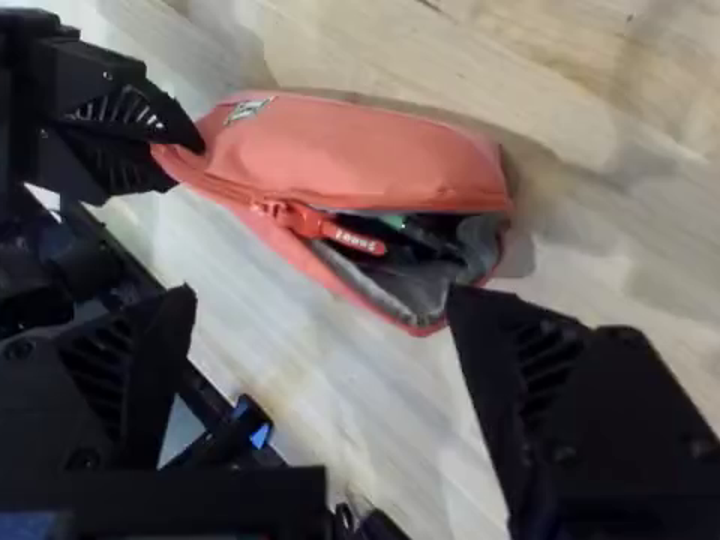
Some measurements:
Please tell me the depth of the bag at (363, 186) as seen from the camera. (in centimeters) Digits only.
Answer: 25.2
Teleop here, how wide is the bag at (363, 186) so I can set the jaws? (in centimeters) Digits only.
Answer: 9.2
